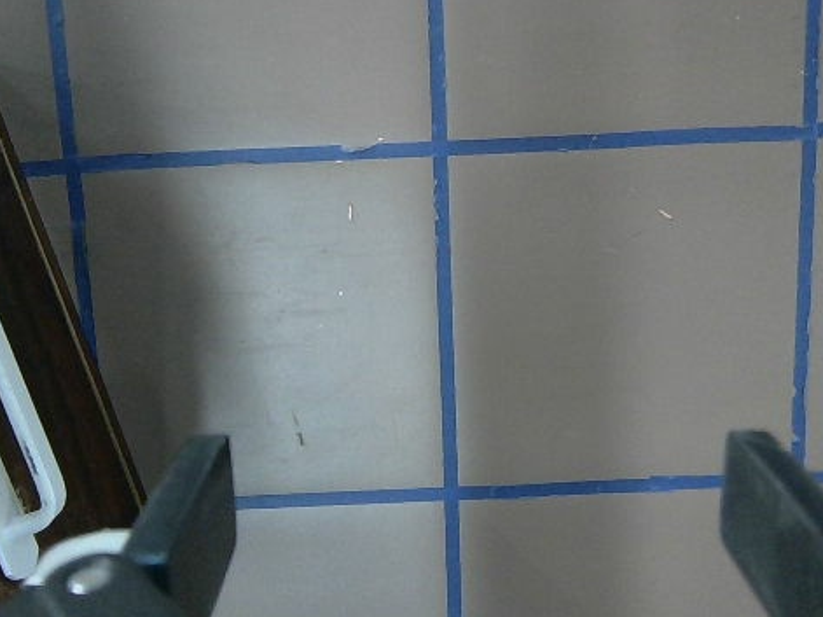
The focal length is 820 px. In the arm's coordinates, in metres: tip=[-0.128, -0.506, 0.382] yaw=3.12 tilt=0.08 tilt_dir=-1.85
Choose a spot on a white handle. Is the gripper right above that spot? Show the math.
White handle: pixel (9, 528)
Where the gripper would land: (437, 239)
Error right in the picture ≈ -0.206 m
Error up in the picture ≈ -0.116 m
Picture right, in the arm's axes = (cos(yaw), sin(yaw)) = (cos(3.12), sin(3.12)) = (-1.000, 0.022)
Picture up, in the arm's axes = (-sin(yaw), cos(yaw)) = (-0.022, -1.000)
Move = error right * picture right + error up * picture up = -0.206 * (-1.000, 0.022) + (-0.116) * (-0.022, -1.000) = (0.209, 0.111) m
Target = tip + move = (-0.128, -0.506) + (0.209, 0.111) = (0.081, -0.395) m
Length of the move = sqrt(0.209^2 + 0.111^2) = 0.237 m
Lined up (within 0.02 m)? 0.237 >= 0.02, so no
